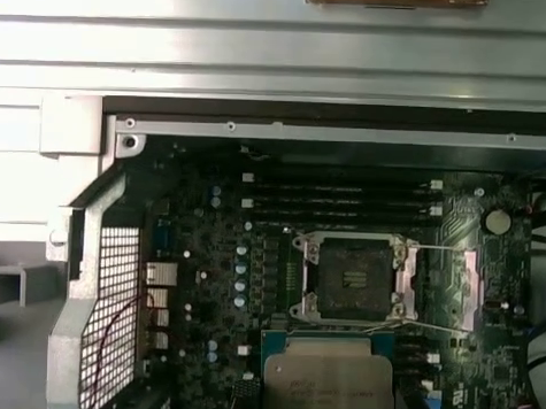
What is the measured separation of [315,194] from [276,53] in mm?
132

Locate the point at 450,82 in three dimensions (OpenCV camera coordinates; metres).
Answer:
(0.155, -0.107, 0.392)

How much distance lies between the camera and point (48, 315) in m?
0.396

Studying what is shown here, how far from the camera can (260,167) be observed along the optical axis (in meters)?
0.364

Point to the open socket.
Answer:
(348, 277)

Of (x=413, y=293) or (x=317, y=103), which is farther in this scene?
(x=413, y=293)

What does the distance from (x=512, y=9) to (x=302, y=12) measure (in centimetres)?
18.4

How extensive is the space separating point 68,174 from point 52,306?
0.211 m

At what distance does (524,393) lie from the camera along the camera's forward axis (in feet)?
1.147

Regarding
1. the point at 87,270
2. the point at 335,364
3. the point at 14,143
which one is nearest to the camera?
the point at 335,364

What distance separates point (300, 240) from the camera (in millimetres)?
368

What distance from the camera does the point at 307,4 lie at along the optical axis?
0.403m

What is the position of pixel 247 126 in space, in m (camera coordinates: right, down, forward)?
(-0.012, -0.038, 0.226)

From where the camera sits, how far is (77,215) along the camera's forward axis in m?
0.245

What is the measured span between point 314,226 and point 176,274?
11.3cm

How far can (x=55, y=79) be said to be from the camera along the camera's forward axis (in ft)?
1.359

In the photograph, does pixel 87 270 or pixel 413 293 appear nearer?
pixel 87 270

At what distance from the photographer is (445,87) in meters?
0.392
